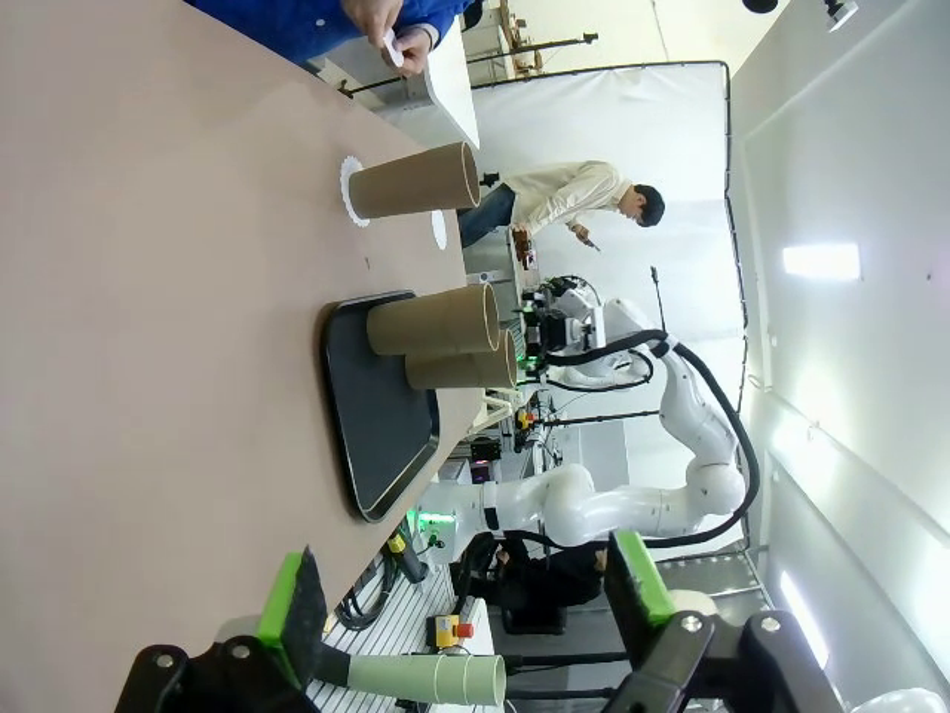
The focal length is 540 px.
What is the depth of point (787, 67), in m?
2.636
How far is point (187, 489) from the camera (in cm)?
34.4
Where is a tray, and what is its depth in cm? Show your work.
Position in the image: (379, 409)
Edges: (360, 300), (401, 493)
Span in the image = sqrt((401 - 360)^2 + (493 - 300)^2) = 197 px
Real span: about 26.2 cm
Depth = focal length * real span / span in the image = 540 * 26.2 / 197 = 71.8 cm
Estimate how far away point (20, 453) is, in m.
0.211
